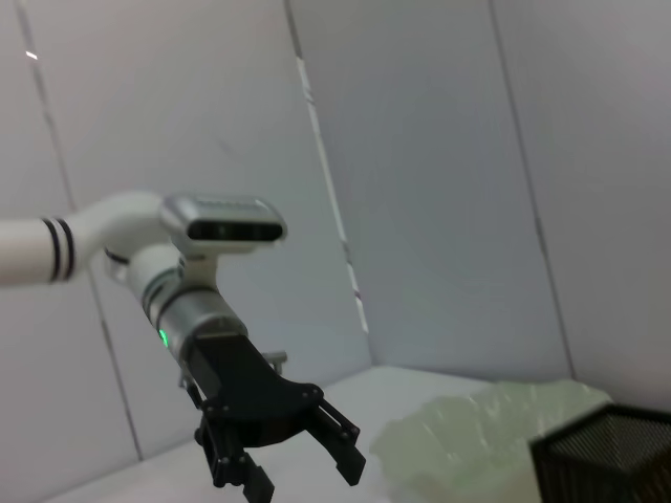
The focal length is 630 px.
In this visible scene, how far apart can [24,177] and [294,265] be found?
0.41 meters

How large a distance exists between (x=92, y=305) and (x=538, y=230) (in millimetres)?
616

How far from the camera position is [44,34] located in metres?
0.89

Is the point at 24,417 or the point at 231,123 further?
the point at 231,123

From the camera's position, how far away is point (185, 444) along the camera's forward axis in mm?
952

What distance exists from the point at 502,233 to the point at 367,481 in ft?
1.11

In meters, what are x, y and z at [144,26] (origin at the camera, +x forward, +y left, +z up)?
(0.950, 0.294, 0.336)

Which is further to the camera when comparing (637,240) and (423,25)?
(423,25)

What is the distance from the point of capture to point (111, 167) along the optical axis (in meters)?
0.92

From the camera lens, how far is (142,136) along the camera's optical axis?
37.14 inches

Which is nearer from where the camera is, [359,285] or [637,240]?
[637,240]

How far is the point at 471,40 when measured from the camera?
74.1 cm

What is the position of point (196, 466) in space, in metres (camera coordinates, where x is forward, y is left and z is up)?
(0.840, 0.192, -0.281)

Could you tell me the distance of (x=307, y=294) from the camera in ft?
3.47

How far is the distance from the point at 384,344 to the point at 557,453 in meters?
0.72

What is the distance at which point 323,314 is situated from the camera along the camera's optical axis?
1.07 m

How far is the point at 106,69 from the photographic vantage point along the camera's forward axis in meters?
0.92

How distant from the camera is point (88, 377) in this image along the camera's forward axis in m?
0.90

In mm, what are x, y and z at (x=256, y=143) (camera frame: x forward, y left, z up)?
(1021, 138, 177)

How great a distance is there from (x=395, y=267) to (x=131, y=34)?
526mm

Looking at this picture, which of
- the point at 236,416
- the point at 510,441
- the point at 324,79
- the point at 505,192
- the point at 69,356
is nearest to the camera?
the point at 236,416

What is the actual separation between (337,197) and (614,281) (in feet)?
1.71

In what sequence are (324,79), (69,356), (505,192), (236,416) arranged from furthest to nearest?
(324,79) → (69,356) → (505,192) → (236,416)
